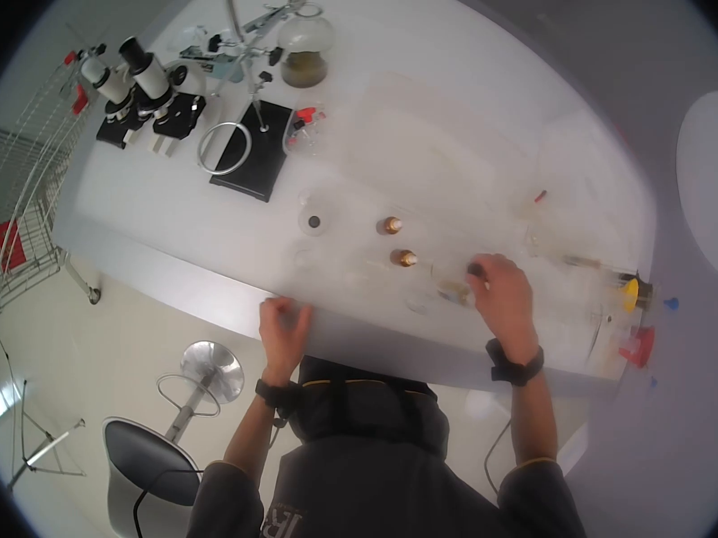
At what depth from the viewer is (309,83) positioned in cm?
46.1

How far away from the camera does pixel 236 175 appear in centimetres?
55.2

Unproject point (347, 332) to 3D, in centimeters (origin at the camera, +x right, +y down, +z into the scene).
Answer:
(-2.3, 12.8, 55.0)

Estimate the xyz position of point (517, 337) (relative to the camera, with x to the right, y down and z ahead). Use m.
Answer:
(0.199, 0.086, 0.299)

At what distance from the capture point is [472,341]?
23.51 inches

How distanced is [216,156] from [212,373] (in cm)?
123.2

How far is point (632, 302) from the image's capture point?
55.8cm

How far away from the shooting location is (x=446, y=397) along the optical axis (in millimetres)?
1530

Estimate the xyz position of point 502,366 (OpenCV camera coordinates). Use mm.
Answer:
(196, 134, 324)

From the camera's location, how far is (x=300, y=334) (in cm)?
43.2

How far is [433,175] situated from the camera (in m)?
0.51

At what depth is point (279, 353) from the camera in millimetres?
419

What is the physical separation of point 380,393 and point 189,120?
0.62m

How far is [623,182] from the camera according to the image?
0.42 meters

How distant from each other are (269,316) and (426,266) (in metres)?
0.32

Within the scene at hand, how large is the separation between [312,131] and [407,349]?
48.9 cm
